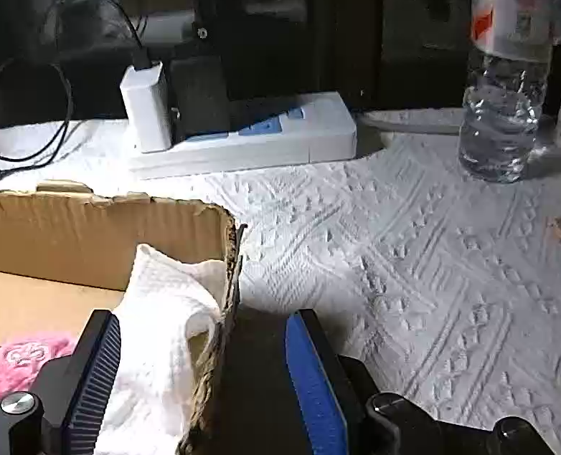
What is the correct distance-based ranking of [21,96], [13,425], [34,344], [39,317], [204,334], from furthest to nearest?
[21,96]
[39,317]
[34,344]
[204,334]
[13,425]

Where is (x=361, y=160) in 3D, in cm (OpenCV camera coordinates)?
(6.7, -5.3, 35.3)

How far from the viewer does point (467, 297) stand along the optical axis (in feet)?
0.815

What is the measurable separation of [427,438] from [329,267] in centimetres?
19.7

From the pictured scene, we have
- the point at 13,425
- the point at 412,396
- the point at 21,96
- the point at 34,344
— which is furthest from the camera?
the point at 21,96

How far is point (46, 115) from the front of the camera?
0.407 meters

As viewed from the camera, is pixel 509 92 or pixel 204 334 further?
pixel 509 92

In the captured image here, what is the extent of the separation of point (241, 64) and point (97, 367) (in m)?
0.376

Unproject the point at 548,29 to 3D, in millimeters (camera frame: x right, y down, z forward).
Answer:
(189, -127, 238)

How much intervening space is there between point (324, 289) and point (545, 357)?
14.0cm

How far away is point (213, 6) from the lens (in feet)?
1.215

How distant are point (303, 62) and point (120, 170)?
0.697 ft

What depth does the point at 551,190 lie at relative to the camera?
12.48 inches

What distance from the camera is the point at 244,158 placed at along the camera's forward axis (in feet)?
1.117

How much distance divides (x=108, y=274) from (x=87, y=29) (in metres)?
0.253

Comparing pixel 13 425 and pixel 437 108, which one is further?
pixel 437 108

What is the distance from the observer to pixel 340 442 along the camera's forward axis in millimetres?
77

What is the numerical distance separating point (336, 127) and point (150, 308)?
22.2cm

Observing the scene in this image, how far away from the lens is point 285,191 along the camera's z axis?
1.069ft

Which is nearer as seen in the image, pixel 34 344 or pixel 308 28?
pixel 34 344

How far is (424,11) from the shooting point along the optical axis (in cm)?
38.8

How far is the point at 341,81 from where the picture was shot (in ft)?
1.444

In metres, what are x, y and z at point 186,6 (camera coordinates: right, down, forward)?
(-0.080, -0.202, 0.360)
